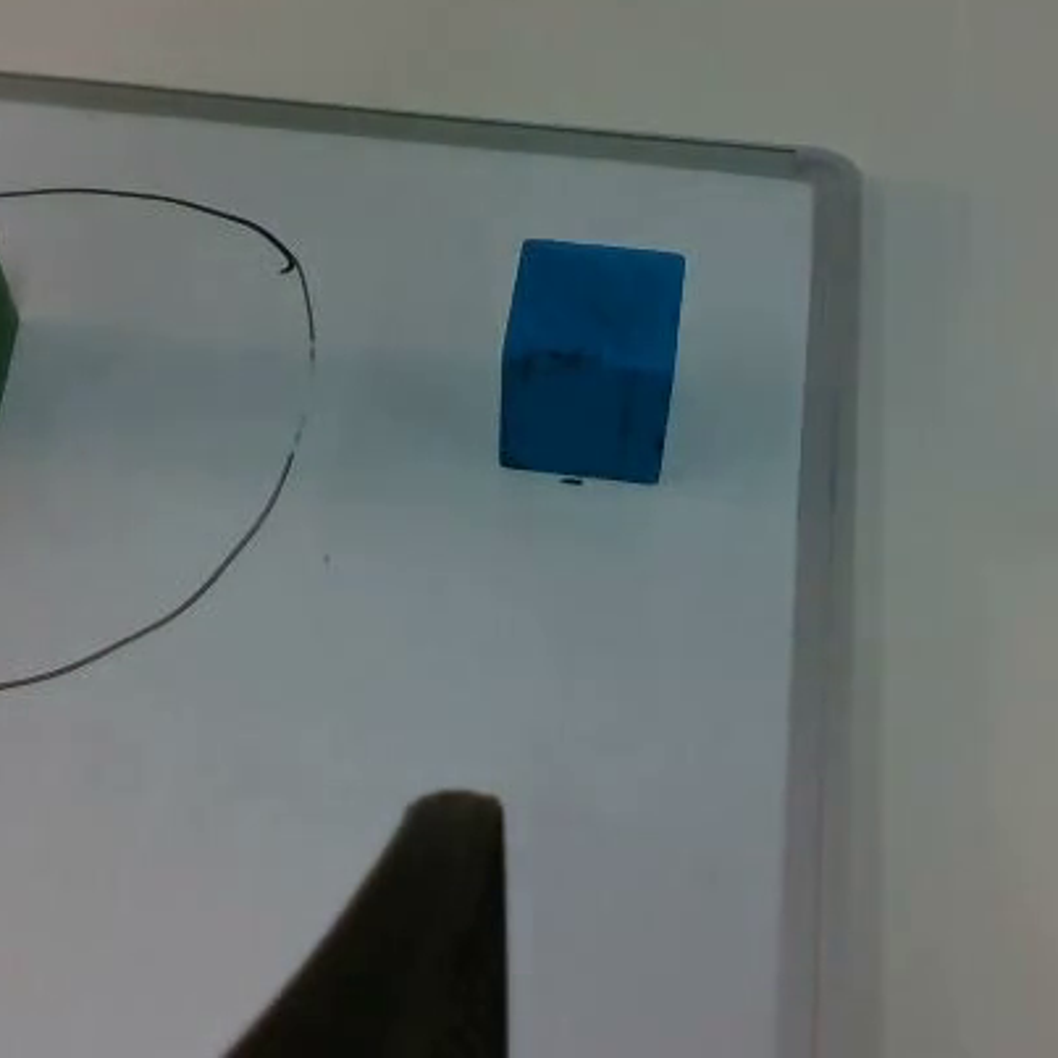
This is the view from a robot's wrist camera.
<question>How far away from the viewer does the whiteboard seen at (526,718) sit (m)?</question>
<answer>0.427 metres</answer>
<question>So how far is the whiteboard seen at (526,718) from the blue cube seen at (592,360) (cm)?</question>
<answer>10.0 centimetres</answer>
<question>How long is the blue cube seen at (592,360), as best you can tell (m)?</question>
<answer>0.070 metres</answer>
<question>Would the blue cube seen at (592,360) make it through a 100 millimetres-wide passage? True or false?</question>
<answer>True</answer>
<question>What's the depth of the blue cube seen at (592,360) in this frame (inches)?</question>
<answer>17.5 inches</answer>
